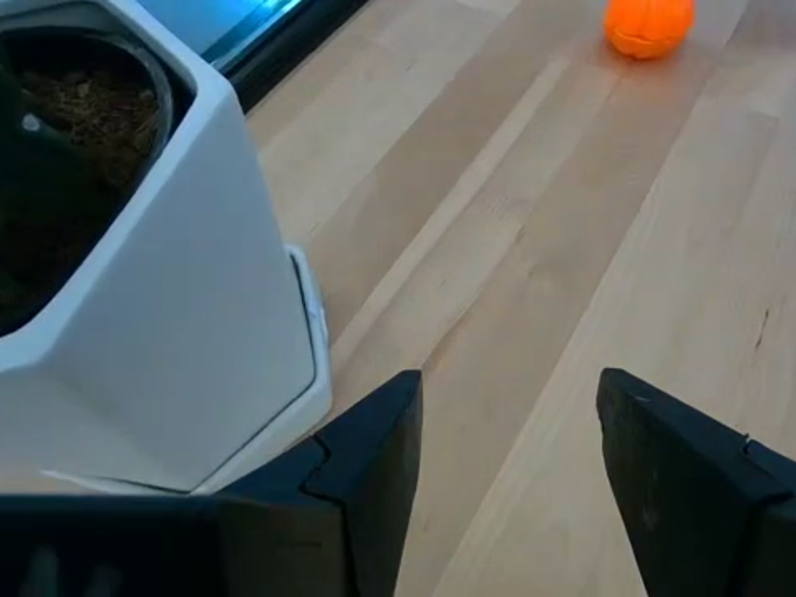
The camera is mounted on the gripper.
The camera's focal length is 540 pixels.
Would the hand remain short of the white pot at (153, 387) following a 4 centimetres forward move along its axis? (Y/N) N
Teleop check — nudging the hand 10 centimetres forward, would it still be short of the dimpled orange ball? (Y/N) Y
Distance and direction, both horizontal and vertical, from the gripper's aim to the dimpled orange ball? right 10.2 centimetres / up 10.4 centimetres
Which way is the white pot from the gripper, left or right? left
